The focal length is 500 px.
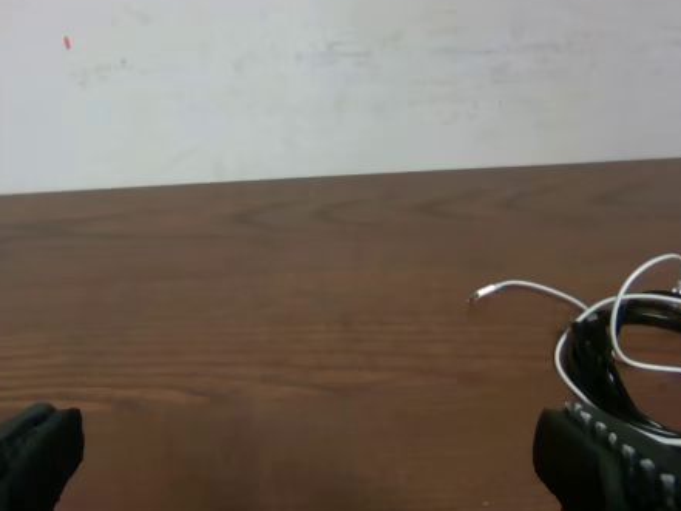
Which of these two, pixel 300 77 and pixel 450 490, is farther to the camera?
pixel 300 77

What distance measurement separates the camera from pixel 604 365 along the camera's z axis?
326 millimetres

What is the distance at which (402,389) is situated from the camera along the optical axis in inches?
12.80

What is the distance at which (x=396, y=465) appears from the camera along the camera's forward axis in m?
0.279

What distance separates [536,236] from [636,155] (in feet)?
0.929

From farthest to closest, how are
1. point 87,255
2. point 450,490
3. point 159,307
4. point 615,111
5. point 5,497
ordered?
point 615,111
point 87,255
point 159,307
point 450,490
point 5,497

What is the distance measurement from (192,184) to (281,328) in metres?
0.299

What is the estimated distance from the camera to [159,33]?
522mm

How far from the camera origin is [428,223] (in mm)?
518

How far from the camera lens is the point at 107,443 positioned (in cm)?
28.6

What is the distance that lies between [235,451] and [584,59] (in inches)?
22.57

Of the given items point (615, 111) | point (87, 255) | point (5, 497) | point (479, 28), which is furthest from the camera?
point (615, 111)

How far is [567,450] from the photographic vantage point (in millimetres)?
90

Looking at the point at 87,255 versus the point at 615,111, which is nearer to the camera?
the point at 87,255

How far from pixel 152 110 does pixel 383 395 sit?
0.425 meters

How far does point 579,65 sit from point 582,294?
323mm

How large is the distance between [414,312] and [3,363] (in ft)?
0.993

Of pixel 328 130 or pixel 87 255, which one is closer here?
pixel 87 255

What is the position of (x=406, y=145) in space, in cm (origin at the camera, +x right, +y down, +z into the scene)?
(8.0, -13.4, 61.9)

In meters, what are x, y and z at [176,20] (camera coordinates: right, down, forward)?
(-0.173, -0.248, 0.518)

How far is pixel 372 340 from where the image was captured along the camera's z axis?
36.5 cm

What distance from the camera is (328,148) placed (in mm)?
609

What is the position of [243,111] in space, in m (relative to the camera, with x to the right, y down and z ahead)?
(-0.113, -0.166, 0.574)
